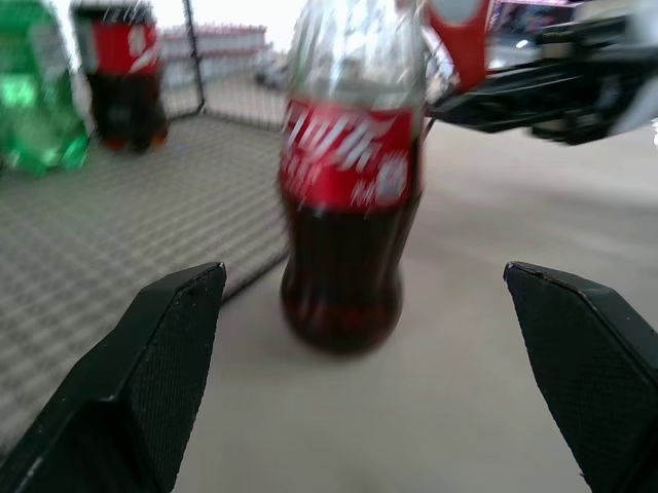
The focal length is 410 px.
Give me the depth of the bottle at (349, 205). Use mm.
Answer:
The camera is 146 millimeters from the bottle at (349, 205).
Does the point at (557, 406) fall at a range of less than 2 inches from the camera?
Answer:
No.
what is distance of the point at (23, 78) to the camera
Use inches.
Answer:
Close to 11.0 inches.
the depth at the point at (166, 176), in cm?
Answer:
It's 32.7 centimeters away.
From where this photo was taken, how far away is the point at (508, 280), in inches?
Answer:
Its depth is about 4.0 inches.
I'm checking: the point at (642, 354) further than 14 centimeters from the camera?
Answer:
No.
